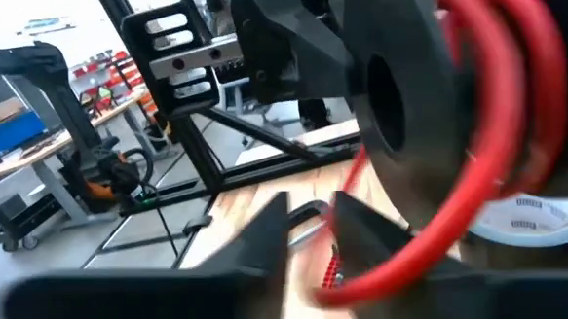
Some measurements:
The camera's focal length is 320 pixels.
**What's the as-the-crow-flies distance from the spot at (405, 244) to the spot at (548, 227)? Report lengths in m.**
0.335 metres

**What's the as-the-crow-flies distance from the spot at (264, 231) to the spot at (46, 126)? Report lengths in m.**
3.924 metres

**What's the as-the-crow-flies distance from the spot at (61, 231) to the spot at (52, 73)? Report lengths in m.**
3.071 metres

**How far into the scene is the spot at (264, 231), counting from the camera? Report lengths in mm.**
72 millimetres

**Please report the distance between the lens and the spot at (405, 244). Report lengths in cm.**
6.7 centimetres

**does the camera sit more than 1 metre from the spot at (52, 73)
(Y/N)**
N

